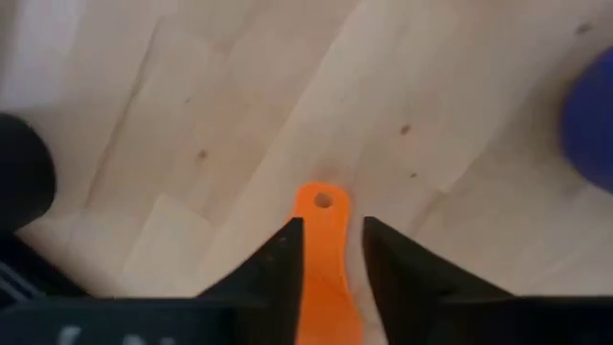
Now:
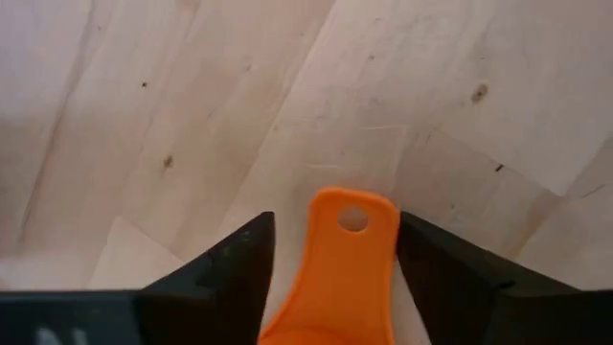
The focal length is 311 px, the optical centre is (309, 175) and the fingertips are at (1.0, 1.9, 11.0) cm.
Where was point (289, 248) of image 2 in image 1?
[280, 216]
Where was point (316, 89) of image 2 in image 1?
[307, 116]
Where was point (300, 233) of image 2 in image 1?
[289, 207]
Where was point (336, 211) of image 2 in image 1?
[313, 195]
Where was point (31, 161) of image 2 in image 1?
[99, 143]
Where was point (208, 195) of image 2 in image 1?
[229, 179]
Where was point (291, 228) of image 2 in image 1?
[284, 202]
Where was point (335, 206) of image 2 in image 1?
[313, 193]
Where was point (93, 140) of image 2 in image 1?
[148, 135]
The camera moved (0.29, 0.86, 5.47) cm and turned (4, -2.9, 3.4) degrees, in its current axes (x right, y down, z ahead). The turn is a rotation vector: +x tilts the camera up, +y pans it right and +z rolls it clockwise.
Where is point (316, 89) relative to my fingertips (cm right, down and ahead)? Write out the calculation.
Same point in image 1: (307, 116)
Lens distortion: small
With the camera's turn undone = (307, 116) rotated by (-4, 2.9, -3.4) degrees = (320, 138)
Parallax in y = 138 - 89 = 49 px
Pixels from centre = 138 - 175 = -37 px
Depth = (focal length · move down - pixels from centre · move ahead) / parallax = (311 · 0.86 - (-37) · 5.47) / 49 = (267.46 - (-202.39)) / 49 = 469.85 / 49 = 9.6 cm
Right of the camera = (x - centre x) · depth / focal length = (316 - 309) · 9.6 / 311 = 0.2 cm
Down from the camera = (y - centre y) · depth / focal length = (89 - 175) · 9.6 / 311 = -2.7 cm
Offset = (right, down, depth) - fingertips = (0.2, -2.7, 9.6) - (1.0, 1.9, 11.0) = (-0.8, -4.6, -1.4) cm
Is that point where the fingertips would close? no
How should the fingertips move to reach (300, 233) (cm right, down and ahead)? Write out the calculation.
Same point in image 1: (289, 207)
Lens distortion: small
With the camera's turn undone = (289, 207) rotated by (-4, 2.9, -3.4) degrees = (307, 230)
Parallax in x = 307 - 300 = 7 px, too small to triangulate
Estimated depth ≈ 10.0 cm
Right of the camera = (x - centre x) · depth / focal length = (300 - 309) · 10.0 / 311 = -0.3 cm
Down from the camera = (y - centre y) · depth / focal length = (233 - 175) · 10.0 / 311 = 1.9 cm
Offset = (right, down, depth) - fingertips = (-0.3, 1.9, 10.0) - (1.0, 1.9, 11.0) = (-1.3, 0.0, -1.0) cm
Is that point where the fingertips would close? yes
